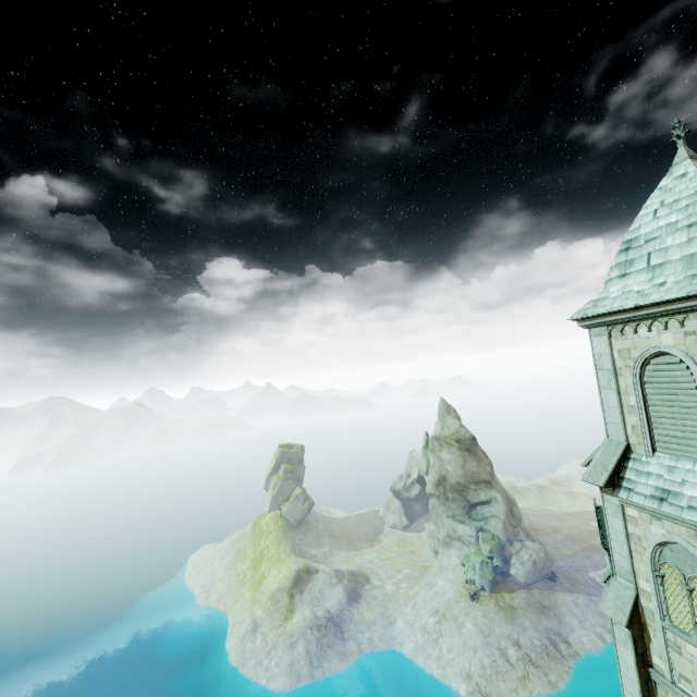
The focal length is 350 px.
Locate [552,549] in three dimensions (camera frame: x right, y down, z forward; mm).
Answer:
(38928, 38305, 66438)

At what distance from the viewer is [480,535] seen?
58.4 metres

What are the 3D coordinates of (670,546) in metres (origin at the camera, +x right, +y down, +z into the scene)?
(10.40, 6.39, 11.27)

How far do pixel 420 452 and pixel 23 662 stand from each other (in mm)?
86193

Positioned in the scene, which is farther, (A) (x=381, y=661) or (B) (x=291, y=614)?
(B) (x=291, y=614)

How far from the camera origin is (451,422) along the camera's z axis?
226 feet

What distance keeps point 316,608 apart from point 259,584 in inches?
552

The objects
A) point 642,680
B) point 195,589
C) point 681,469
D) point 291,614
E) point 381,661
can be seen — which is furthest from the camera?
point 195,589

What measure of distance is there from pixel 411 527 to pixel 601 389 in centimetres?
7651

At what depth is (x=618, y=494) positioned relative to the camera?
12.4 meters

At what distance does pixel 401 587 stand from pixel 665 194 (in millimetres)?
69218

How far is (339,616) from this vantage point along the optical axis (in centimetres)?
5581

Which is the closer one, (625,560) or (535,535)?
(625,560)

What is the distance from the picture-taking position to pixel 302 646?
50.9 metres

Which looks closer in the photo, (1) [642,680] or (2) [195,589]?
(1) [642,680]

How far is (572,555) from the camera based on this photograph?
211ft

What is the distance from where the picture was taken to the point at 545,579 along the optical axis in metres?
55.8

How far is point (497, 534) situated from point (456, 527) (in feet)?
21.5

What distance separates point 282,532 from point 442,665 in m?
38.3

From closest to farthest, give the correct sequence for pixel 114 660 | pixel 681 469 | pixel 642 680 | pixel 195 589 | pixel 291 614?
pixel 681 469
pixel 642 680
pixel 291 614
pixel 114 660
pixel 195 589

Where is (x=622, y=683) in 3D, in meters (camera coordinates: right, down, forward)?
(10.01, 12.24, 12.74)

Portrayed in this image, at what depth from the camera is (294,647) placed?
50.9 m

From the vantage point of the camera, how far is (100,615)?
76.9 m
